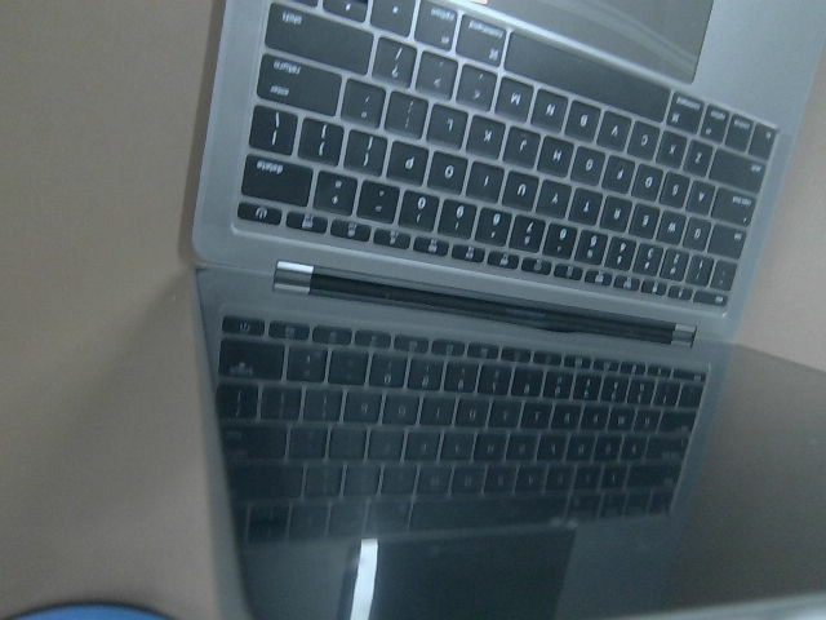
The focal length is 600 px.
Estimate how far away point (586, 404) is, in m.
0.171
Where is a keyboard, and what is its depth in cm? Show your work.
Position in the image: (491, 169)
Edge pixels: (486, 269), (528, 34)
Span in pixels = sqrt((528 - 486)**2 + (269 - 34)**2) = 239 px
Real span ~ 10.4 cm
Distance from the camera = focal length * real span / span in pixels = 600 * 10.4 / 239 = 26.1 cm
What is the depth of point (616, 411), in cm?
16.9
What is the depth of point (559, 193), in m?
0.285
